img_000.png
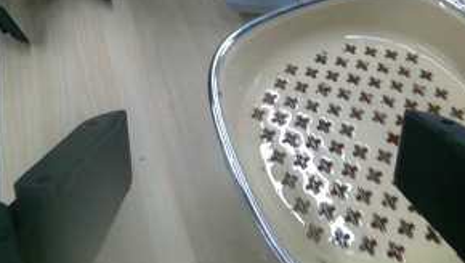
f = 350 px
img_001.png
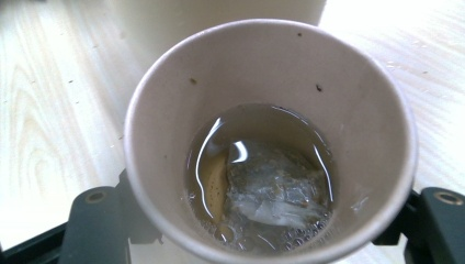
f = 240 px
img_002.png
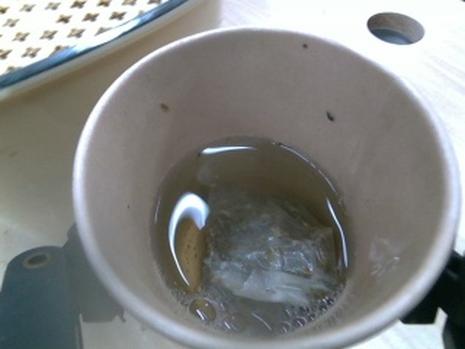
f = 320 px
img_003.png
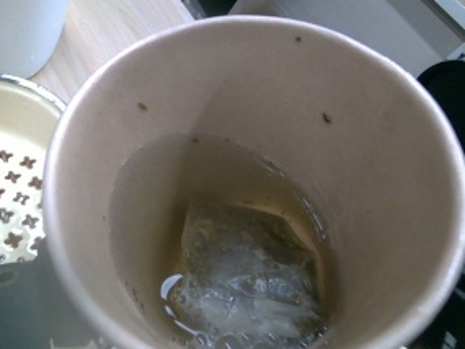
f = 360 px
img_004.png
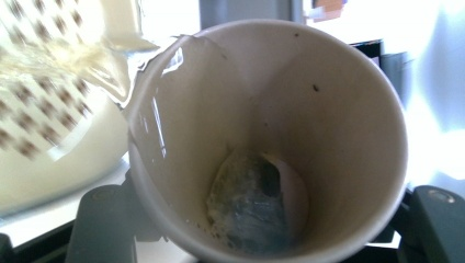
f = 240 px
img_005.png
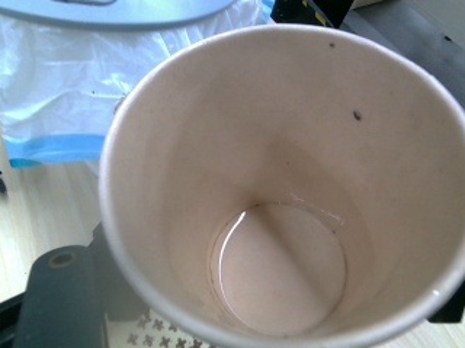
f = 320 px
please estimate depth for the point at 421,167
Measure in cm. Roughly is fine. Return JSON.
{"estimate_cm": 8}
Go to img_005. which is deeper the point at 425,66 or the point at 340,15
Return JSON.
{"estimate": "point at 425,66"}
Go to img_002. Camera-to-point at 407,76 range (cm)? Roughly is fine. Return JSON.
{"estimate_cm": 26}
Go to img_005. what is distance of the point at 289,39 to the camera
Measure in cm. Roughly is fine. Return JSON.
{"estimate_cm": 9}
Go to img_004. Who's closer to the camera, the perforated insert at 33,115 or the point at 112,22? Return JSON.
{"estimate": "perforated insert at 33,115"}
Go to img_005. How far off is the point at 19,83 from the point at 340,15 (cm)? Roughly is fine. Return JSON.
{"estimate_cm": 138}
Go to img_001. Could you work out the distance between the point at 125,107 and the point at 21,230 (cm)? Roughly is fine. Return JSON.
{"estimate_cm": 11}
